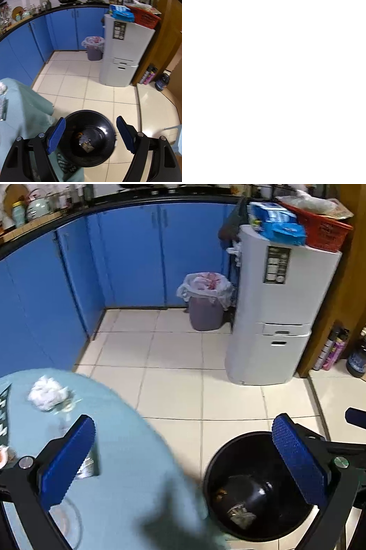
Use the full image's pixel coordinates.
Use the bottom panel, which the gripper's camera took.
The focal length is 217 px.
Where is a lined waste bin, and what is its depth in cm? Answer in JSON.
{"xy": [206, 301], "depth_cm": 117.9}
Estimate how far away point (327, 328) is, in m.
0.807
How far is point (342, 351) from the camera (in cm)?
94.9
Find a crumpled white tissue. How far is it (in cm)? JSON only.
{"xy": [46, 393], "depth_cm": 26.5}
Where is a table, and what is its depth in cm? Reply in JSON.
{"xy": [120, 484], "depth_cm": 20.6}
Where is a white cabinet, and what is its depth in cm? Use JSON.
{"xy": [275, 319], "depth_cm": 76.1}
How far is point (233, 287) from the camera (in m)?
1.223
